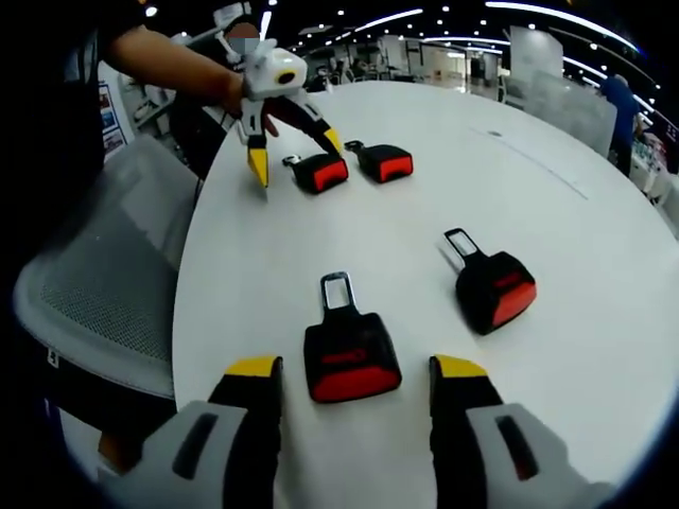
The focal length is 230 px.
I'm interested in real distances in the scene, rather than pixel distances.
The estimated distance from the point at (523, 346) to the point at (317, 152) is 38.5 centimetres.
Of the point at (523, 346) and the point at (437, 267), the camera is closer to the point at (523, 346).
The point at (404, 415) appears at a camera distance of 10.3 centimetres.
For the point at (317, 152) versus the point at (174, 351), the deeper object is the point at (317, 152).
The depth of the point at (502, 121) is 43.4 centimetres.
